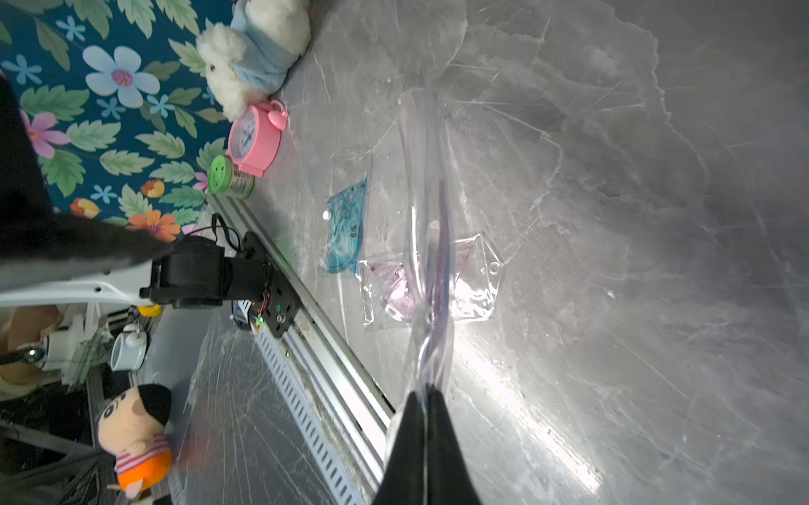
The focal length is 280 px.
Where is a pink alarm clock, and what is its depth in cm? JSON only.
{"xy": [254, 141], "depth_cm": 49.6}
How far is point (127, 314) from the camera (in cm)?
79.3
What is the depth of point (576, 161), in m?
0.259
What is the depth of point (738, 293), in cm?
19.4
